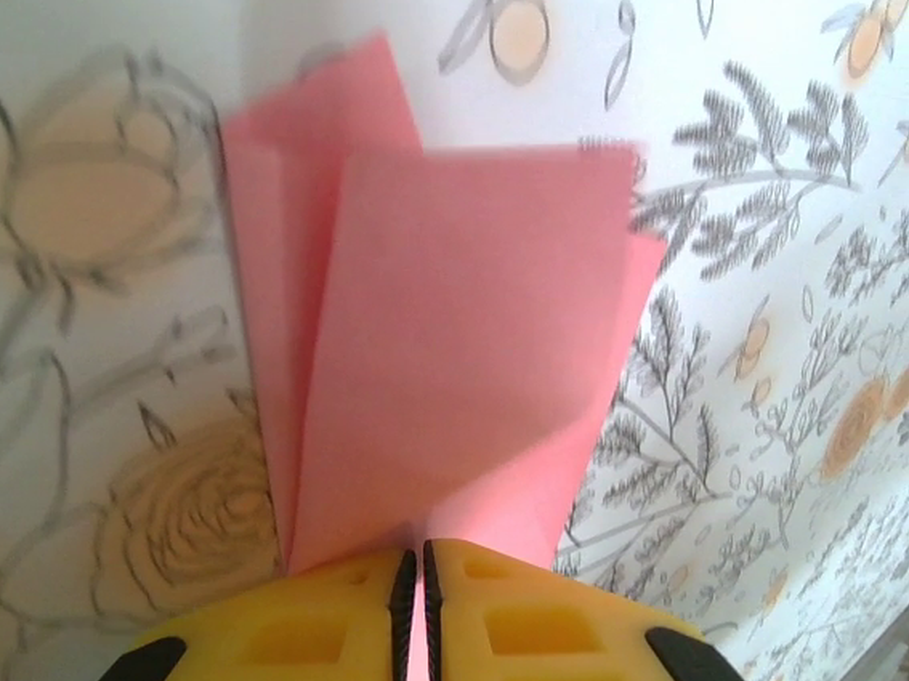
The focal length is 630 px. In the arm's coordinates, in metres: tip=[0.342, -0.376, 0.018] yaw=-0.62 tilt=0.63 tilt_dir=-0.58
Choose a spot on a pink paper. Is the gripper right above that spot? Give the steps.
Pink paper: pixel (473, 284)
Where the gripper would land: (409, 560)
Offset right in the picture ≈ 0.010 m
Offset up in the picture ≈ 0.043 m
Picture right, in the arm's axes = (cos(yaw), sin(yaw)) = (cos(-0.62), sin(-0.62)) = (0.814, -0.581)
Picture up, in the arm's axes = (-sin(yaw), cos(yaw)) = (0.581, 0.814)
Move = offset right · picture right + offset up · picture up = 0.010 · (0.814, -0.581) + 0.043 · (0.581, 0.814) = (0.033, 0.029) m
New position = tip + move = (0.342, -0.376) + (0.033, 0.029) = (0.375, -0.347) m
Distance to move = √(0.033² + 0.029²) = 0.044 m
Lined up (within 0.02 m)? 0.044 ≥ 0.02, so no
